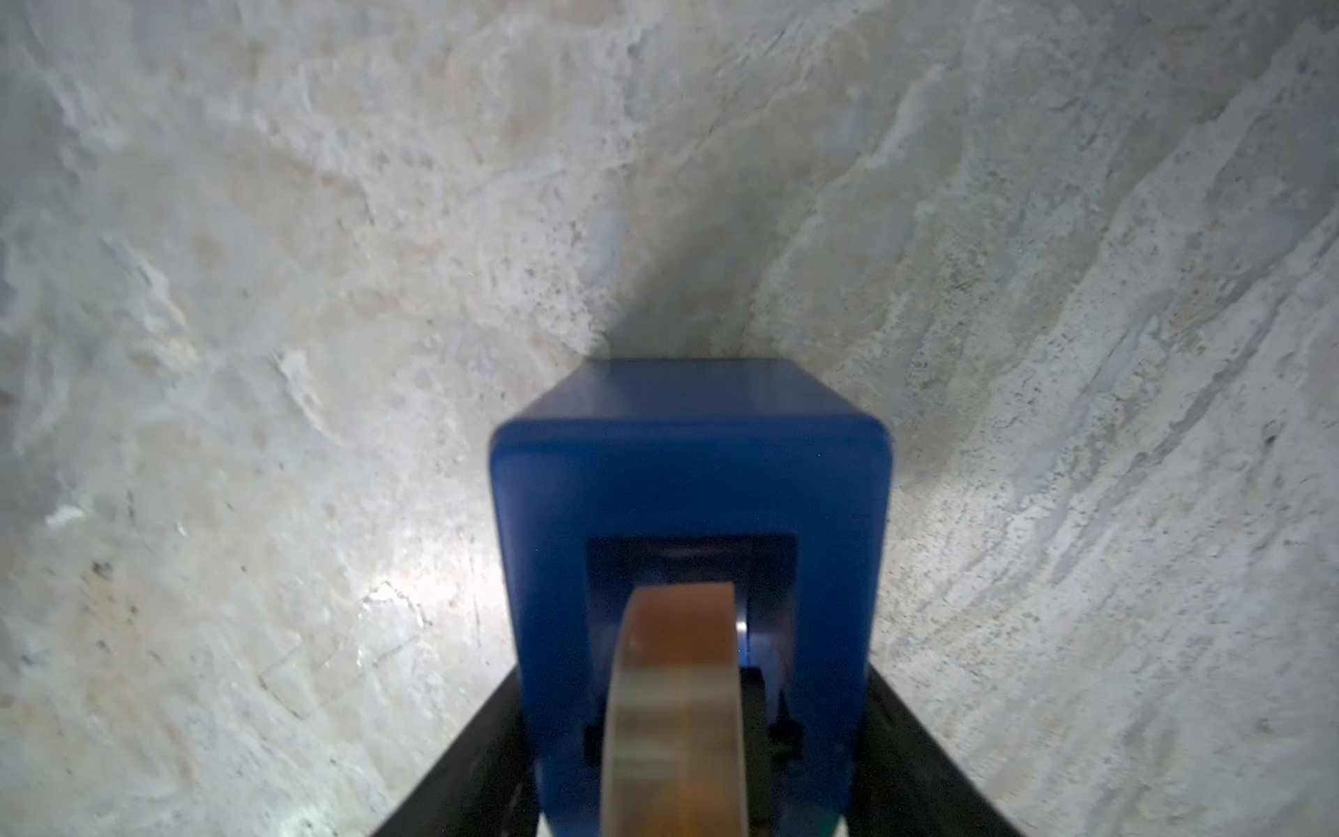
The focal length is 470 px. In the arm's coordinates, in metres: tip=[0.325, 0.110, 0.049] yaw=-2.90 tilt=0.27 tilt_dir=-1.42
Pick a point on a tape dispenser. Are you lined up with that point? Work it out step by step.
Tape dispenser: pixel (689, 471)
Spot straight below the gripper: (677, 561)
Gap right in the picture ≈ -0.001 m
Gap up in the picture ≈ 0.048 m
Picture right, in the arm's axes = (cos(yaw), sin(yaw)) = (cos(-2.90), sin(-2.90)) = (-0.971, -0.239)
Picture up, in the arm's axes = (-sin(yaw), cos(yaw)) = (0.239, -0.971)
Move = gap right * picture right + gap up * picture up = -0.001 * (-0.971, -0.239) + 0.048 * (0.239, -0.971) = (0.012, -0.046) m
Goal = tip + move = (0.325, 0.110) + (0.012, -0.046) = (0.337, 0.064) m
Length of the move = sqrt(0.012^2 + (-0.046)^2) = 0.048 m
Lined up (within 0.02 m)? 0.048 >= 0.02, so no
